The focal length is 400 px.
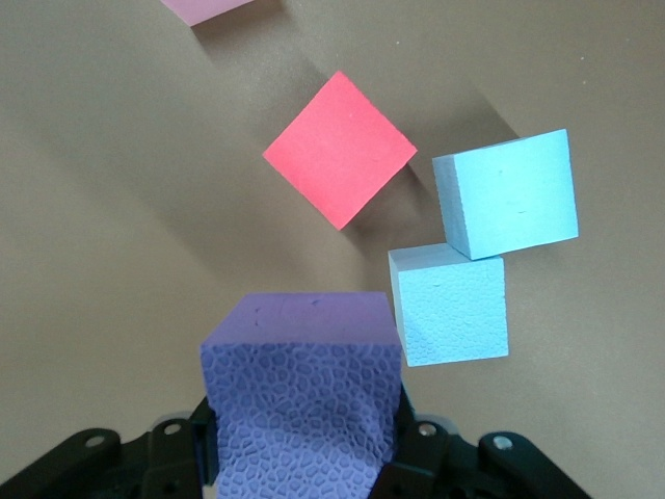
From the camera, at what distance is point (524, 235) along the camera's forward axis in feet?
0.731

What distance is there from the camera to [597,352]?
297 millimetres

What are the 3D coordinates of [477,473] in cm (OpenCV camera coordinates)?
(3.6, 5.6, 10.3)

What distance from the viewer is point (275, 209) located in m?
0.286

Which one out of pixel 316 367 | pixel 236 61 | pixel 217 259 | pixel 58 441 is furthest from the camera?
pixel 58 441

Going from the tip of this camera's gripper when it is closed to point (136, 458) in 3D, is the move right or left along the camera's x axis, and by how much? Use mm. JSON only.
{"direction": "left", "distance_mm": 43}

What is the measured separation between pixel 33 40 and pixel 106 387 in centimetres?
25.6

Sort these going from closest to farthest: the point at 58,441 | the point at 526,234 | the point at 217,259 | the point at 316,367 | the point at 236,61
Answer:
1. the point at 316,367
2. the point at 526,234
3. the point at 236,61
4. the point at 217,259
5. the point at 58,441

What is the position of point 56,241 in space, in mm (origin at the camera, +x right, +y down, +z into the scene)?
(-207, -9, 296)

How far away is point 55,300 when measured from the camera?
0.305 meters

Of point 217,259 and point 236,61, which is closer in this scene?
point 236,61

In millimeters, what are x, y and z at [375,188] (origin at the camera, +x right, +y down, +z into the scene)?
(22, -36, 222)

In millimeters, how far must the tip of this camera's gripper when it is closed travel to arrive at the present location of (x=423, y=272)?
102

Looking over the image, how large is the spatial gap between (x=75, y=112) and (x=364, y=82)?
0.661ft

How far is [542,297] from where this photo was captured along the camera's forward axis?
0.291 metres

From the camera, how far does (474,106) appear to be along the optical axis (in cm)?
26.8

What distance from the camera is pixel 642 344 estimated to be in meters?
0.294

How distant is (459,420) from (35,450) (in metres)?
0.347

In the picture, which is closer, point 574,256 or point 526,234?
point 526,234

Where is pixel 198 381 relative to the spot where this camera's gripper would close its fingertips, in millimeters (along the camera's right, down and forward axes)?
(-97, 37, 149)

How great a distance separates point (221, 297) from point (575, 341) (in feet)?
0.867

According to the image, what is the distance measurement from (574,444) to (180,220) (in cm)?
34.6

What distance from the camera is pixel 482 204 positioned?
8.69 inches

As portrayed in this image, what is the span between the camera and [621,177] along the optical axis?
10.72 inches

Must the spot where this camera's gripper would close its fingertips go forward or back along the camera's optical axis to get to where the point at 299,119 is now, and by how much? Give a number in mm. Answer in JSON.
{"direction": "forward", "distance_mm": 52}

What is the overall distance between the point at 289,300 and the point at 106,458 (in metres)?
0.084
